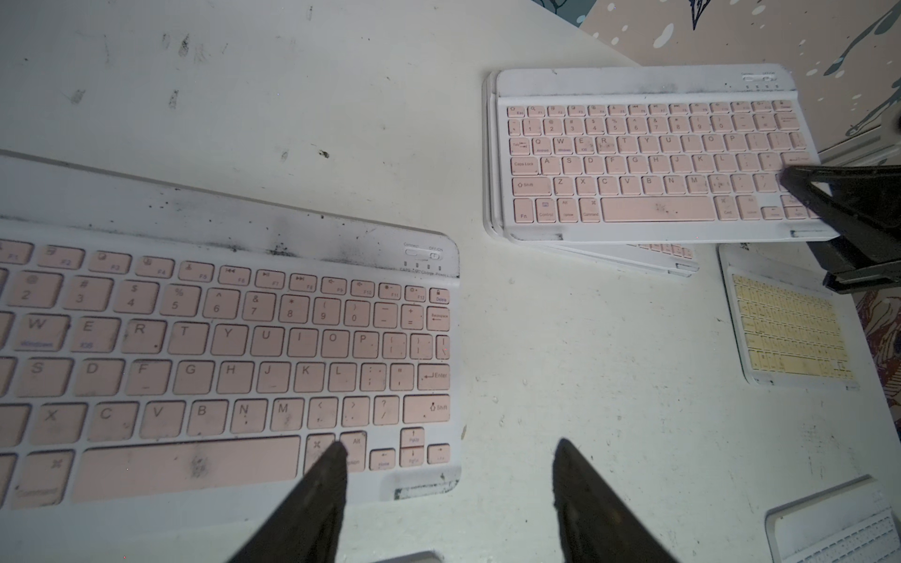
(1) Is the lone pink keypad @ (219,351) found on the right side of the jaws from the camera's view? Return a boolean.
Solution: False
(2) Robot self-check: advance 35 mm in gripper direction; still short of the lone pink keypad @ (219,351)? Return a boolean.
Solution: True
